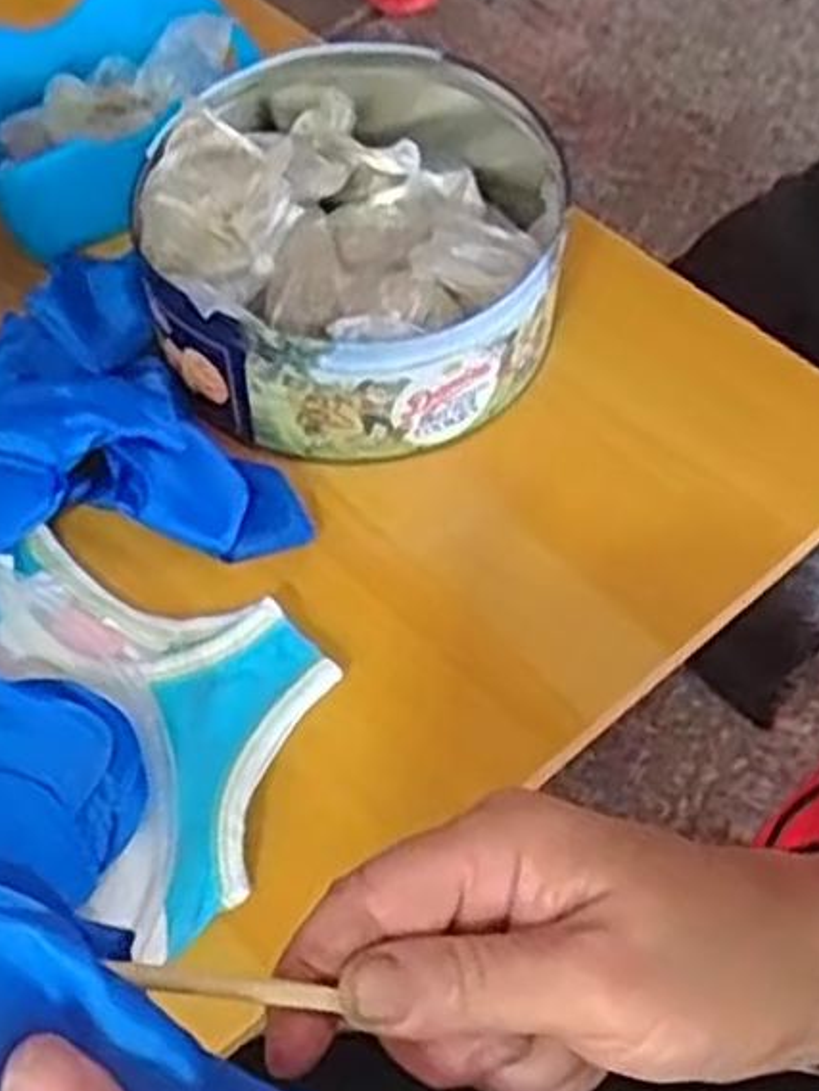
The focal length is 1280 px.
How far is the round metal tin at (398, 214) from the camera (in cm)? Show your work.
Opposite edges: (130, 227), (569, 227)
True size ≈ 20.3 cm
Size in pixels = 569 - 130 = 439 px
Distance from the camera = focal length · true size / size in pixels = 1280 · 20.3 / 439 = 59.2 cm
